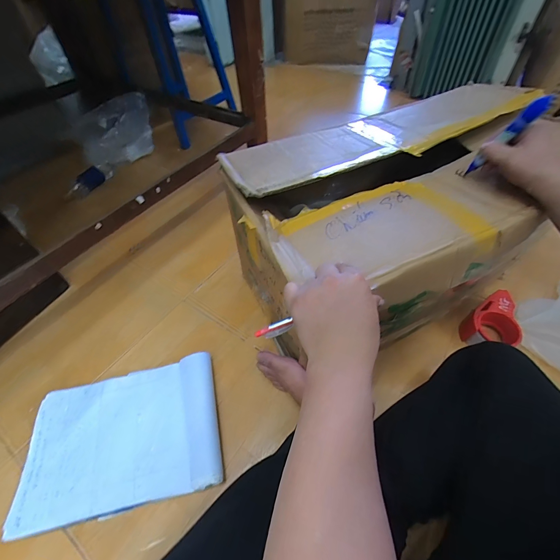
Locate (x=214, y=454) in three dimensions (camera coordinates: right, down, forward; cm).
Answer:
(-10.8, 28.8, 48.5)

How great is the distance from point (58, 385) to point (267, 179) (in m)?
0.585

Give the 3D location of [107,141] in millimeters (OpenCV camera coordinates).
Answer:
(-593, -477, 1013)

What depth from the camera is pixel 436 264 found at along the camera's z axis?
0.387 metres

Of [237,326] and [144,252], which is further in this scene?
[144,252]

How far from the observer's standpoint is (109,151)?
1.021 m

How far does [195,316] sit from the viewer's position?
681 millimetres

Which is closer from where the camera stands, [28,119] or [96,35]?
[96,35]

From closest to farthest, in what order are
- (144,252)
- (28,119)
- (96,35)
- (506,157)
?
1. (506,157)
2. (144,252)
3. (96,35)
4. (28,119)

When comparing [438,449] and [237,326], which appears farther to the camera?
[237,326]

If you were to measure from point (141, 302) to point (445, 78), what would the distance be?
8.038 ft

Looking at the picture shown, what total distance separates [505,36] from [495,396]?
176.3cm

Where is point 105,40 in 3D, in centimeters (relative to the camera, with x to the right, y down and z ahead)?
(-61.9, -84.8, 104.4)

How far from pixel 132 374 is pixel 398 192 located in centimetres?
59.0

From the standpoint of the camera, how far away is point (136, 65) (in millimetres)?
1093

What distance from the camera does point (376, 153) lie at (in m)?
0.487

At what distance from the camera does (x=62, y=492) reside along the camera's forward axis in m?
0.467

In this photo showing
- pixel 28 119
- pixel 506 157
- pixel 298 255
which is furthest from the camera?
pixel 28 119

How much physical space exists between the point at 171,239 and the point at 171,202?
0.214 m

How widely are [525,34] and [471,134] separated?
127.0 centimetres

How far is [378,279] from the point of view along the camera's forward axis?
352 mm

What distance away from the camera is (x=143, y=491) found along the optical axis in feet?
1.524

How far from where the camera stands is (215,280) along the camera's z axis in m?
0.748
